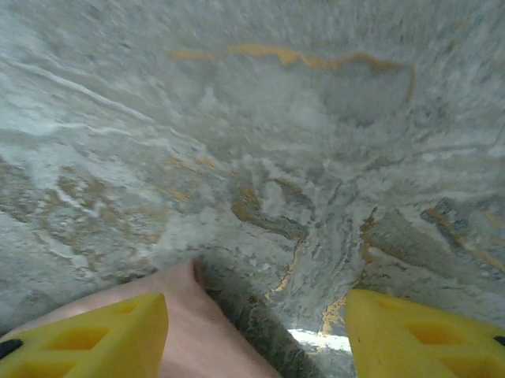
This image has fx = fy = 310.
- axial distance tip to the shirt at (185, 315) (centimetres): 0.8
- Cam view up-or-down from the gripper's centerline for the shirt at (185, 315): down
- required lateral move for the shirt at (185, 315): left
